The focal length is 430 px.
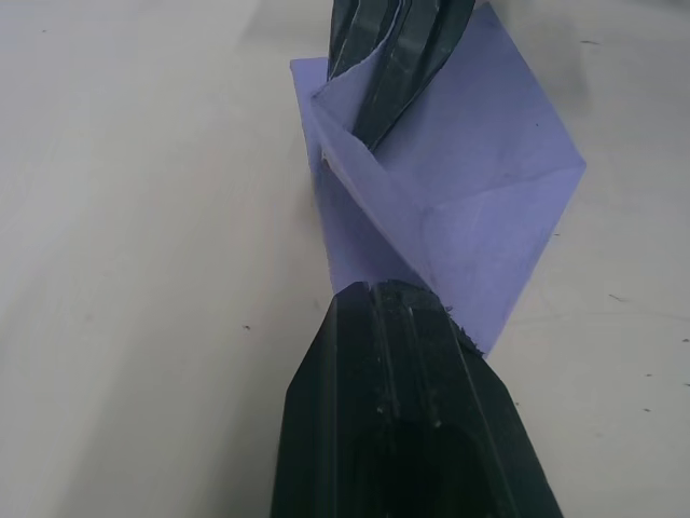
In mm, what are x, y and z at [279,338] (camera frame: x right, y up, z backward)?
(-16, -20, -104)

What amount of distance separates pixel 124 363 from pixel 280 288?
0.043m

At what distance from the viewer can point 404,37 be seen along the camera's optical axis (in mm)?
98

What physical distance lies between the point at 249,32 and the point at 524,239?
0.135m

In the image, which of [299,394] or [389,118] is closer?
[299,394]

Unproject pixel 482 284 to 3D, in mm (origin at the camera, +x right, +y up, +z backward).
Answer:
(32, -6, -100)

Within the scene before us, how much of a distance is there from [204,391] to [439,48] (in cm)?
9.9

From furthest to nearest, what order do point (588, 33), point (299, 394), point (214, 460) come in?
point (588, 33) > point (214, 460) > point (299, 394)

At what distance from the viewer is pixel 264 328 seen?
10.6 cm

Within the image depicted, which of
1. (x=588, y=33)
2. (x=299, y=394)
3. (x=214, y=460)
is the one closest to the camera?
(x=299, y=394)

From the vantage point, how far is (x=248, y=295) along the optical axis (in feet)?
0.364

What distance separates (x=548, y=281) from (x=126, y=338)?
10.8 centimetres

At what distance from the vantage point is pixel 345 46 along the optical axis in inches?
4.30

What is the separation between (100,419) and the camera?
9.8cm

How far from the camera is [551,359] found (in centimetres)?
9.7

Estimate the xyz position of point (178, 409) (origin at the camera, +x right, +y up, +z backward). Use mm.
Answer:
(-39, -35, -98)

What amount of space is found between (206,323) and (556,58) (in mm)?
151

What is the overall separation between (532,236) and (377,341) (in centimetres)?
6.3

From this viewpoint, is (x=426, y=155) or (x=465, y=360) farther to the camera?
(x=426, y=155)

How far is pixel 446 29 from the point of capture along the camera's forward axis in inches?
3.96

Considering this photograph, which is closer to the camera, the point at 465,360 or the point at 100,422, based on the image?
the point at 465,360

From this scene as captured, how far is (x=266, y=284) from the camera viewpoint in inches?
4.40

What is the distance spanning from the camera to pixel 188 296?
0.369ft
